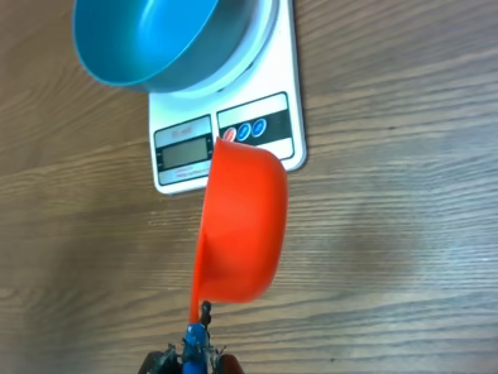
distance camera the orange scoop
(Unit: metres) Number only. 0.135
Not the length, the width: how wide is the orange scoop? (Unit: metres) Number only. 0.028
What is the true length of the orange scoop, not its size in pixels? (Unit: metres) Number only. 0.055
